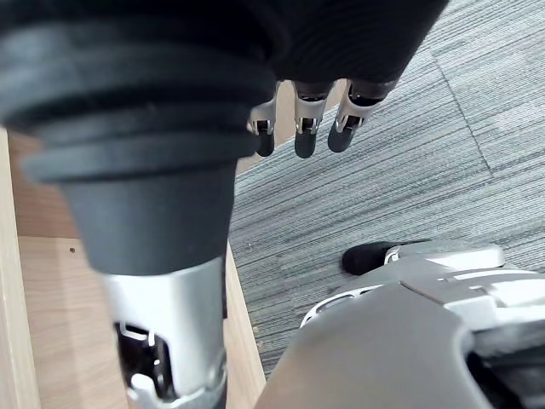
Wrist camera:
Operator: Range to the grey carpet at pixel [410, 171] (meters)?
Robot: 0.55 metres.
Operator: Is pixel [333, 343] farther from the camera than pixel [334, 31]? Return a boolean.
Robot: True
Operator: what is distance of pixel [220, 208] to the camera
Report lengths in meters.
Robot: 0.07 metres.
